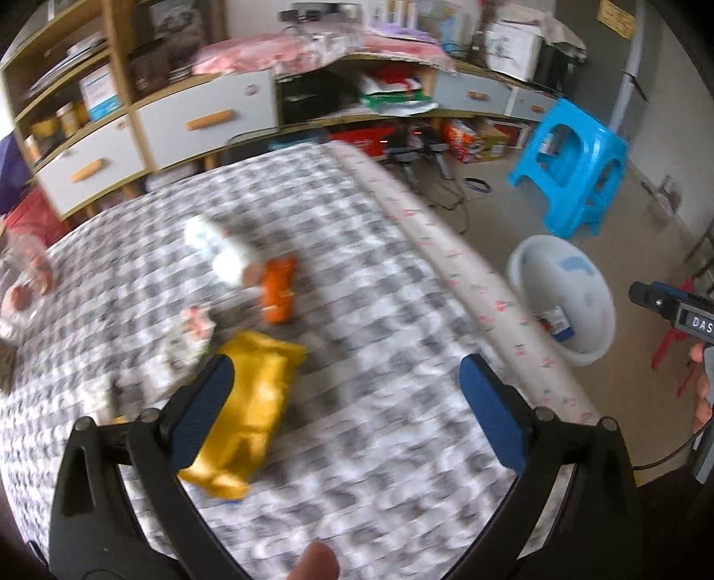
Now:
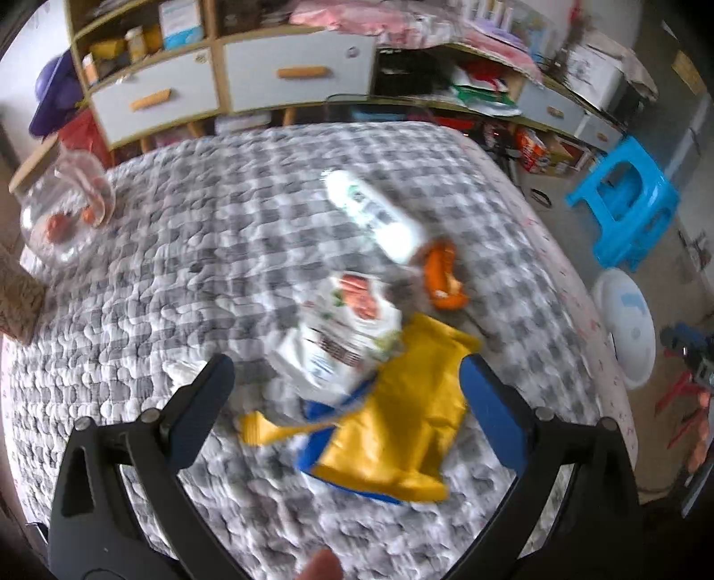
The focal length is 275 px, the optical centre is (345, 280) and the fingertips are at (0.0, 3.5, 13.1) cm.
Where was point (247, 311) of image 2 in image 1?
[134, 345]
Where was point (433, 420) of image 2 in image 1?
[247, 427]
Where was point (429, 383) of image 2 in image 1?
[242, 394]
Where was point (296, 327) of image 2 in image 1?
[160, 354]
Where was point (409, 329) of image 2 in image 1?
[229, 345]
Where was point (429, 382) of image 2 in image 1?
[242, 392]
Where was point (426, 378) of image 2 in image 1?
[240, 388]
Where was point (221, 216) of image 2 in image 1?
[121, 273]
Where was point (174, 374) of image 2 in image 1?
[86, 397]
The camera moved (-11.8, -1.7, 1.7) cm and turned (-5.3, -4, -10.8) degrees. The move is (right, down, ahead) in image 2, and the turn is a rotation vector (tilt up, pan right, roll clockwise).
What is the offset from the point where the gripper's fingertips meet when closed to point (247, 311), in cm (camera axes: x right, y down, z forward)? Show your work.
In image 1: (134, 345)
Lens distortion: too large to triangulate
Depth by eye ≈ 19.6 cm
Right of the camera ≈ -7.4 cm
Down from the camera ≈ 2.3 cm
From the fingertips = (right, down, depth) - fingertips = (-7.4, 2.3, 19.6) - (0.0, 3.5, 13.1) = (-7.4, -1.2, 6.5) cm
Would closing now pinch that exact spot? no
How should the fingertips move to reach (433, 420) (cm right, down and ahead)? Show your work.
In image 1: (247, 427)
Lens distortion: too large to triangulate
Depth by eye ≈ 14.0 cm
Right of the camera ≈ 5.1 cm
Down from the camera ≈ 8.2 cm
From the fingertips = (right, down, depth) - fingertips = (5.1, 8.2, 14.0) - (0.0, 3.5, 13.1) = (5.1, 4.7, 0.9) cm
Would closing now pinch that exact spot? no
